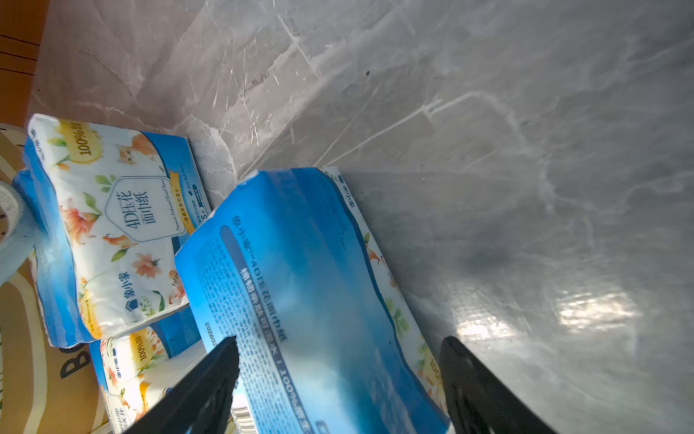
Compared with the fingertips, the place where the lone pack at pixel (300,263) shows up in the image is higher.
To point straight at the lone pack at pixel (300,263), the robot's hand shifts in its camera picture up.
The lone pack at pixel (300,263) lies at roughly 9.6 centimetres from the camera.
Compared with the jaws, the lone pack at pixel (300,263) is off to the left.
